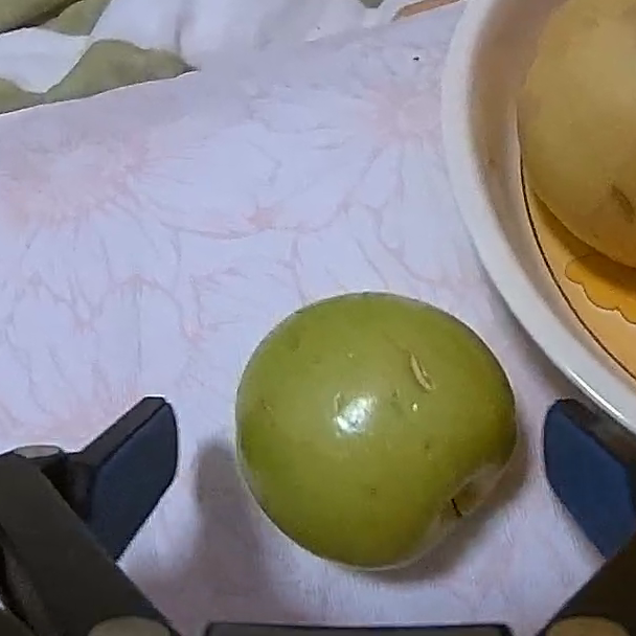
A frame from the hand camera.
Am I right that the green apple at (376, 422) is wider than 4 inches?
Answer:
No
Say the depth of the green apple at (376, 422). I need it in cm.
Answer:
Roughly 13.2 centimetres
